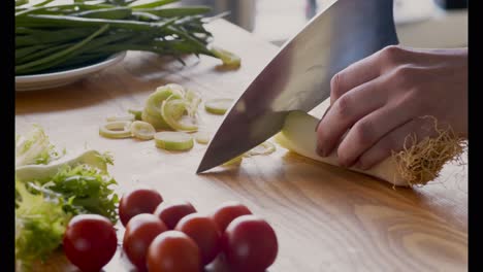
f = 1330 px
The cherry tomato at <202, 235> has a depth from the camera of 30.3 in.
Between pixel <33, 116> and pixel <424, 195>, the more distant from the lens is pixel <33, 116>.
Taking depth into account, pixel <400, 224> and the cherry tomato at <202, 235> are 5.9 in apart.
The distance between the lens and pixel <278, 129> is 37.9 in.
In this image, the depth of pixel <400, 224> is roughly 33.6 in.
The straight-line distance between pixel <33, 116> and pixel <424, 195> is 13.1 in.
